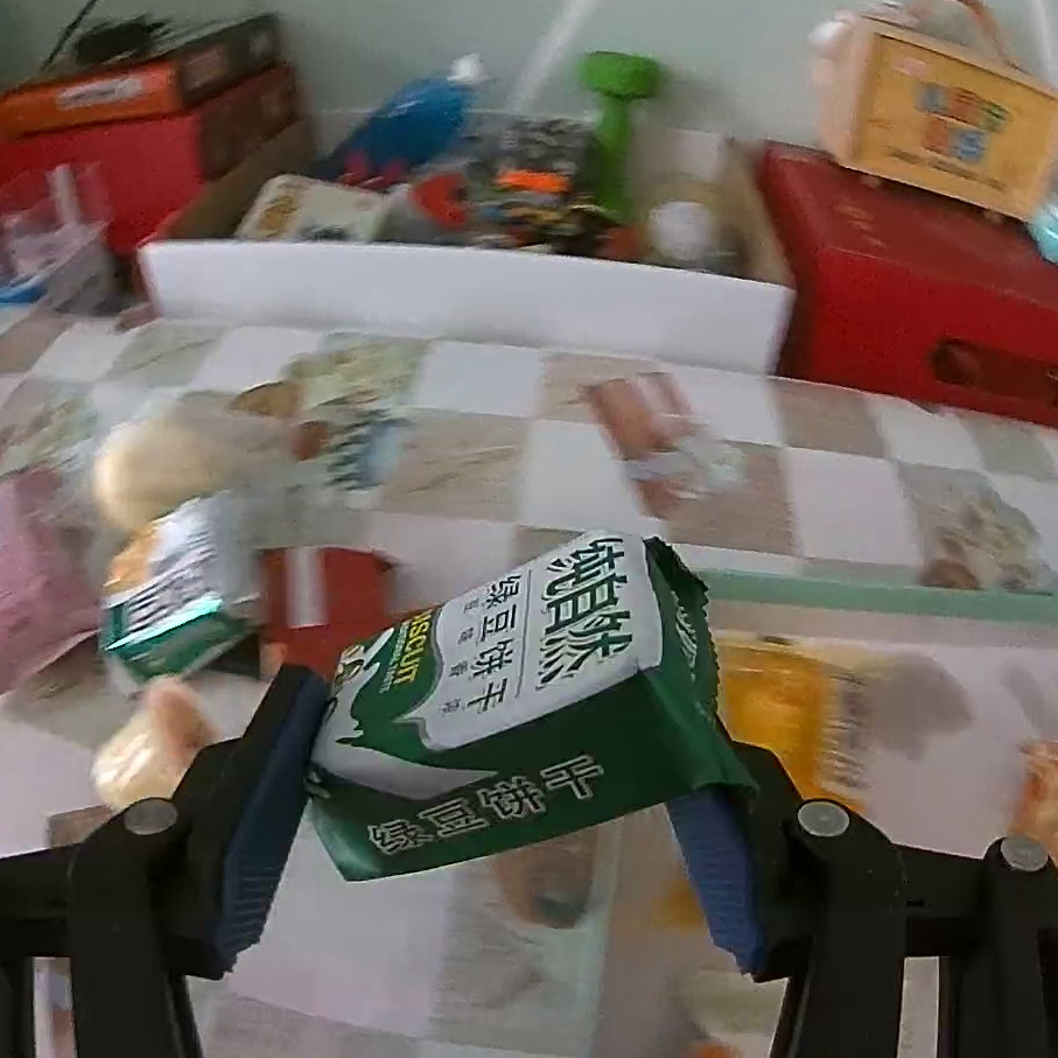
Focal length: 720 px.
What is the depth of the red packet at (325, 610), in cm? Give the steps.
Physical span ≈ 4.6 cm
Edge pixels: (261, 611), (394, 609)
Span in the image = sqrt((394 - 261)^2 + (611 - 609)^2) = 133 px
Depth = focal length * physical span / span in the image = 720 * 4.6 / 133 = 24.9 cm
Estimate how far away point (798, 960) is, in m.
0.060
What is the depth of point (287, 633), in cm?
23.1
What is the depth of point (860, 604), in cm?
24.2
